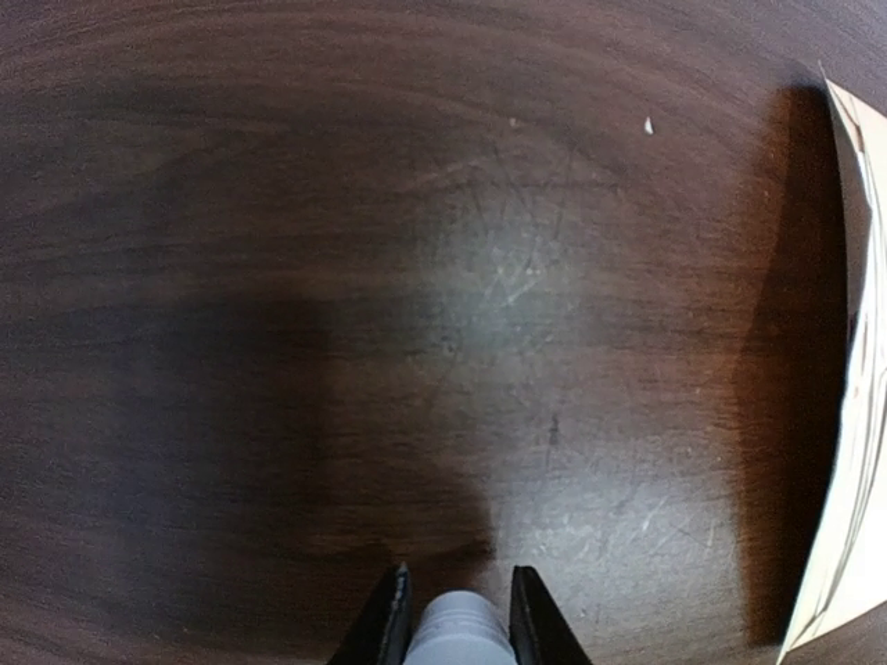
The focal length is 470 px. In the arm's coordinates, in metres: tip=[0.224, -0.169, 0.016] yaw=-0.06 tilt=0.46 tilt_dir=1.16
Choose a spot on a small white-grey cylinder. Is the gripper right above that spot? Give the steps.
Small white-grey cylinder: pixel (458, 631)
Spot straight below the gripper: (460, 588)
Error right in the picture ≈ -0.003 m
Error up in the picture ≈ -0.003 m
Picture right, in the arm's axes = (cos(yaw), sin(yaw)) = (cos(-0.06), sin(-0.06)) = (0.998, -0.060)
Picture up, in the arm's axes = (-sin(yaw), cos(yaw)) = (0.060, 0.998)
Move = error right × picture right + error up × picture up = -0.003 × (0.998, -0.060) + (-0.003) × (0.060, 0.998) = (-0.003, -0.003) m
Target = tip + move = (0.224, -0.169) + (-0.003, -0.003) = (0.221, -0.172) m
Length of the move = √((-0.003)² + (-0.003)²) = 0.004 m
Lined up (within 0.02 m)? 0.004 < 0.02, so yes
